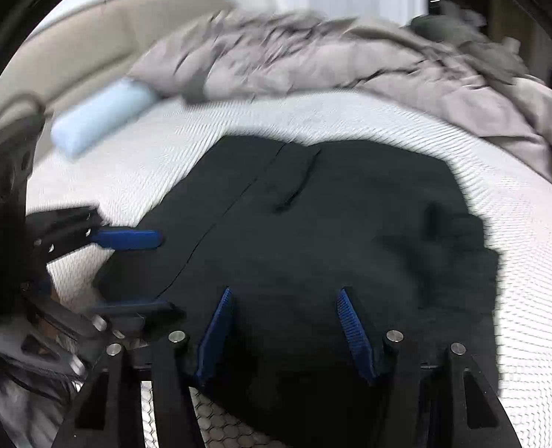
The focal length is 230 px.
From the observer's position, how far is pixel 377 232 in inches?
6.02

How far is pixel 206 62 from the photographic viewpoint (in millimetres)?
525

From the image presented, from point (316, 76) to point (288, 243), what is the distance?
450 millimetres

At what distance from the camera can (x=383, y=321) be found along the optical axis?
4.32 inches

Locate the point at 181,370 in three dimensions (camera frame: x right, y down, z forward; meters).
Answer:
(-0.030, 0.045, 0.056)

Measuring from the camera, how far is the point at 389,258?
13.7 cm

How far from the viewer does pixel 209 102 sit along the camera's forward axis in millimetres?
468

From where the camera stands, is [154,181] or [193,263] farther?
[154,181]

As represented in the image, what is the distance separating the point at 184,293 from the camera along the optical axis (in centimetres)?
14.0

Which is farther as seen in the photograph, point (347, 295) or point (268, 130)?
point (268, 130)

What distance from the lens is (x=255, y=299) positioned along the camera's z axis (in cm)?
13.2

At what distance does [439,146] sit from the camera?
10.44 inches

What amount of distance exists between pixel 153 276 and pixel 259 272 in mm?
84

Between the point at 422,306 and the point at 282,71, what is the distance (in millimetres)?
521

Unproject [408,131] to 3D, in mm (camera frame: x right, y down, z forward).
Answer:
(207, -150, 297)

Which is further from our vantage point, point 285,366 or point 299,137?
point 299,137

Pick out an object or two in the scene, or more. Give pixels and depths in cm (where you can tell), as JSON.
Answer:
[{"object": "pants", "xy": [349, 221], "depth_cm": 16.3}, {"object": "mattress", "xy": [516, 239]}, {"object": "light blue roll", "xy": [97, 117]}]

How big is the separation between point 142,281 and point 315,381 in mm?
140
